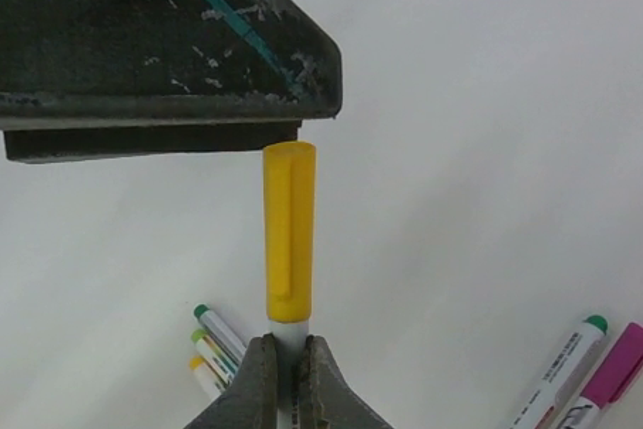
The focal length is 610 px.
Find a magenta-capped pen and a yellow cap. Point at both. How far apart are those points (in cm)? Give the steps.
Magenta-capped pen: at (632, 350), depth: about 27.0 cm
Yellow cap: at (289, 157), depth: about 13.7 cm
Gap across the image: about 16.1 cm
Depth gap = 27.0 - 13.7 = 13.3 cm
Total distance = sqrt(gap across the image^2 + depth gap^2) = sqrt(16.1^2 + 13.3^2) = 20.9 cm
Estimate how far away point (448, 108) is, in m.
0.364
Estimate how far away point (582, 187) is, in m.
0.316
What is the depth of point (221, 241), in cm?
37.9
